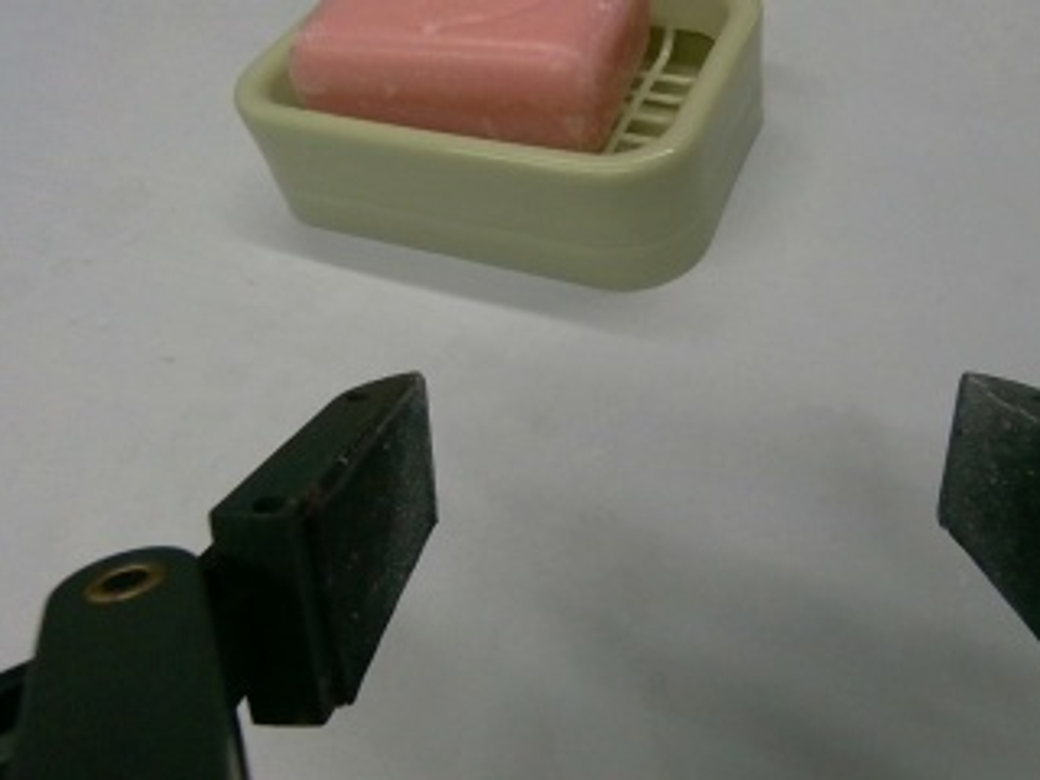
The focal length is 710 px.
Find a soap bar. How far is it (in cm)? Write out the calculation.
Location: (489, 69)
Endpoints: (290, 76), (632, 76)
Size in the image = 632 − 290 = 342 px
Actual size ≈ 8.0 cm
Depth = focal length × actual size ÷ size in the image = 710 × 8.0 ÷ 342 = 16.6 cm
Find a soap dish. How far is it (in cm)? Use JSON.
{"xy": [599, 219], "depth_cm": 15.1}
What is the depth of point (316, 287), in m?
0.18
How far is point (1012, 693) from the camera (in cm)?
11.2
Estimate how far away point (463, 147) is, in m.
0.15
